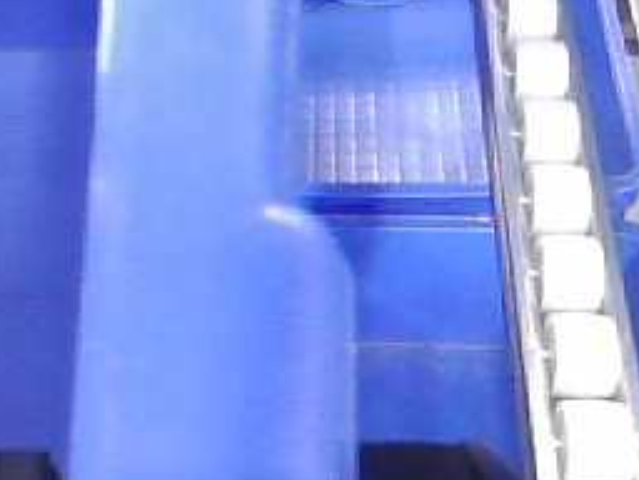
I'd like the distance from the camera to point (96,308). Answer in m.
approx. 0.099 m
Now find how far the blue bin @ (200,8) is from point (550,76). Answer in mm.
approx. 437 mm
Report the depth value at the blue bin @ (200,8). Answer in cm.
approx. 11.4 cm
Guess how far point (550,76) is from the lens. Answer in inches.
approx. 21.1 in
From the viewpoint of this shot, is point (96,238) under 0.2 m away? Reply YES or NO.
YES
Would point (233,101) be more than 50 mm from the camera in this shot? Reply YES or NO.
YES
